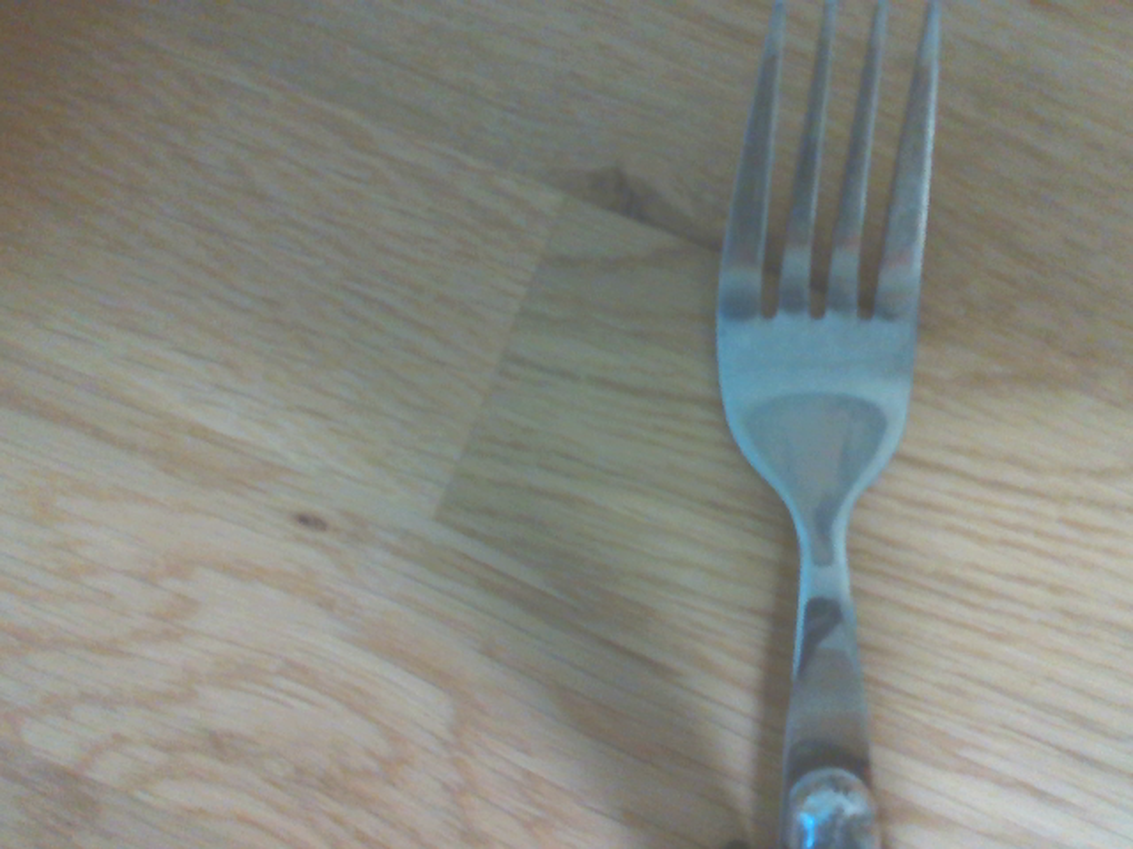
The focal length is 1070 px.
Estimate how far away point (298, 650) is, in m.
0.147
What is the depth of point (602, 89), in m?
0.152
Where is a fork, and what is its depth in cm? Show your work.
Position in the image: (816, 388)
Opposite edges: (727, 413), (903, 427)
Size in pixels = sqrt((903 - 727)^2 + (427 - 413)^2) = 177 px
True size ≈ 2.4 cm
Distance = focal length * true size / size in pixels = 1070 * 2.4 / 177 = 14.5 cm
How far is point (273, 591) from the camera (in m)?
0.148
